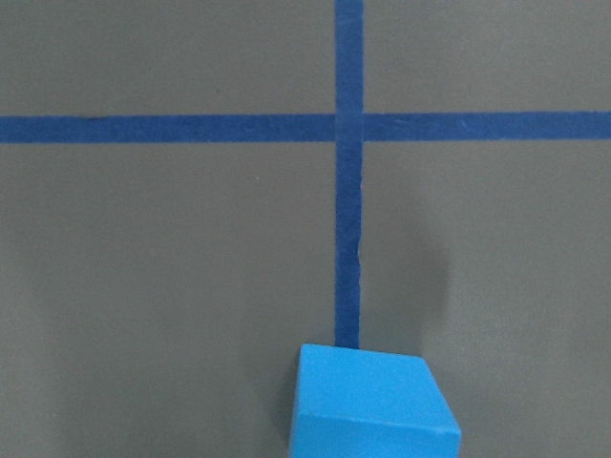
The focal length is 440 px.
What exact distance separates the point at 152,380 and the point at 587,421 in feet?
0.591

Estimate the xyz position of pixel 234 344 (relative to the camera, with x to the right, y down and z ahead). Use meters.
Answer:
(-0.029, 0.048, 0.178)

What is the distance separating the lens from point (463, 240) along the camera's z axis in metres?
0.168

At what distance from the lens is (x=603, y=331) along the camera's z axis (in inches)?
6.81

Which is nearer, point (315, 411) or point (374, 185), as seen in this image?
point (315, 411)

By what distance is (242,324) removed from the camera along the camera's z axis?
0.177 m

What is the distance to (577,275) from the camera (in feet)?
0.555

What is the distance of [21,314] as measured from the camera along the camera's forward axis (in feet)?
0.585

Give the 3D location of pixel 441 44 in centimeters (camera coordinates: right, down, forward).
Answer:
(4.8, -6.5, 15.5)

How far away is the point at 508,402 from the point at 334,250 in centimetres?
9.6

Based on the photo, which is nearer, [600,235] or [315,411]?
[315,411]

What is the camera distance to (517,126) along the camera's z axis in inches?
6.29

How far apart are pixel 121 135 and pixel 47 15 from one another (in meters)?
0.048

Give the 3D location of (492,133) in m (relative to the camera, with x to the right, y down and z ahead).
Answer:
(0.068, -0.034, 0.160)

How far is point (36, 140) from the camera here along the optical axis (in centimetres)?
16.5

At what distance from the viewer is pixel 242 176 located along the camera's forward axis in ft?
0.544

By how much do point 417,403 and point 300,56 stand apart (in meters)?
0.123

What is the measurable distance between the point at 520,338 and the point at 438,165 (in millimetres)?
77

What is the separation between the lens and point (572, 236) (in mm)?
167

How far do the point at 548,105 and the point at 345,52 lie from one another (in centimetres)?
7.6
